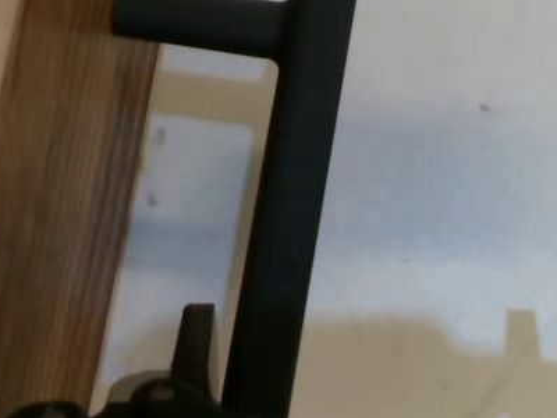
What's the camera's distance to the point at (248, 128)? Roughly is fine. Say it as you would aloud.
twenty-six centimetres
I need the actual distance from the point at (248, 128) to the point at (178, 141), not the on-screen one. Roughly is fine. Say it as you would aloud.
two centimetres
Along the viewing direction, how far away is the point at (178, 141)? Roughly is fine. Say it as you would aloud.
twenty-six centimetres
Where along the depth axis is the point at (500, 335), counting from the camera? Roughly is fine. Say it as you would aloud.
twenty-five centimetres
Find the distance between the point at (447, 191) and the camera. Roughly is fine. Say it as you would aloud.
twenty-five centimetres
